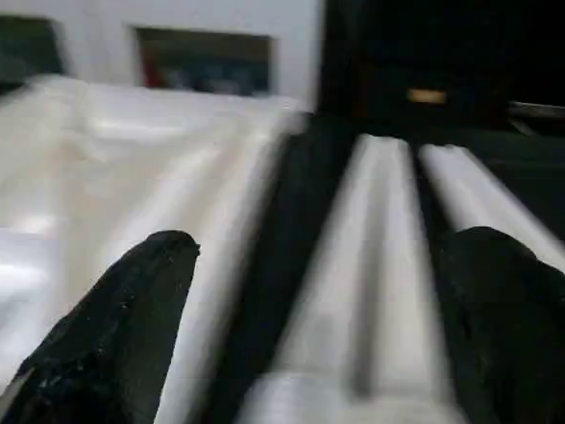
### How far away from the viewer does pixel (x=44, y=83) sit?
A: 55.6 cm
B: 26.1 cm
A

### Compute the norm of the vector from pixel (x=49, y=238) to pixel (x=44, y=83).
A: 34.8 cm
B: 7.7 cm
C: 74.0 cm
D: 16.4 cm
A

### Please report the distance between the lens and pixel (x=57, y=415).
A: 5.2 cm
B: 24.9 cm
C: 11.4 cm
A

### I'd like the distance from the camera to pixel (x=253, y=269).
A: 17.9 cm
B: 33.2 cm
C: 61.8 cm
B

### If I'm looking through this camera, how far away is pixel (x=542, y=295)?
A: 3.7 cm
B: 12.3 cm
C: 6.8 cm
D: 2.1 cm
C

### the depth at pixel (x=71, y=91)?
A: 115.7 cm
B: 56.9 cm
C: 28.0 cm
B

